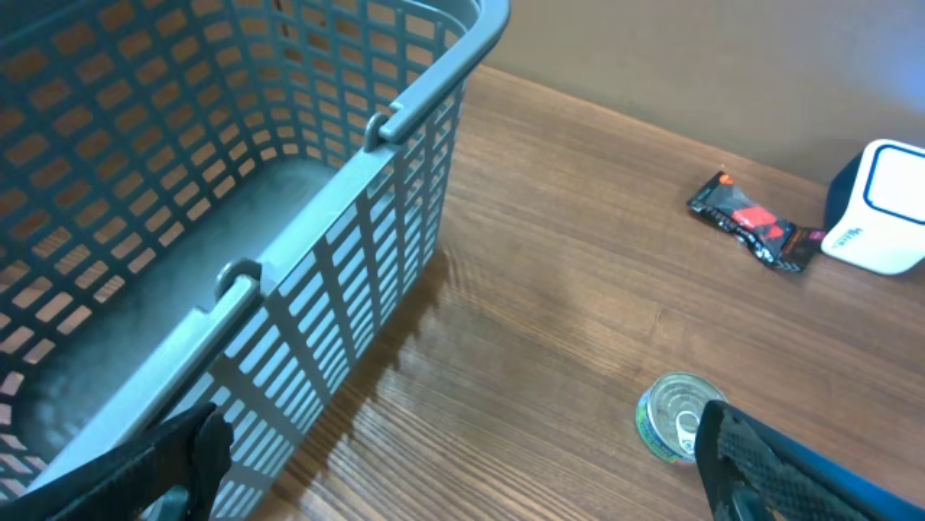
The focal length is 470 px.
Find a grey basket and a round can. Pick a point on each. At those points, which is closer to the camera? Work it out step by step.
Grey basket: pixel (229, 128), depth ≈ 47.2 cm
Round can: pixel (672, 403), depth ≈ 40.5 cm
Depths: 40.5 < 47.2
Closer: round can
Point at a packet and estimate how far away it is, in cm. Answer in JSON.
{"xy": [785, 243], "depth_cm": 53.3}
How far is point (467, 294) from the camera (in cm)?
49.4
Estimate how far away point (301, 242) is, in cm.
19.3
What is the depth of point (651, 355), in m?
0.46
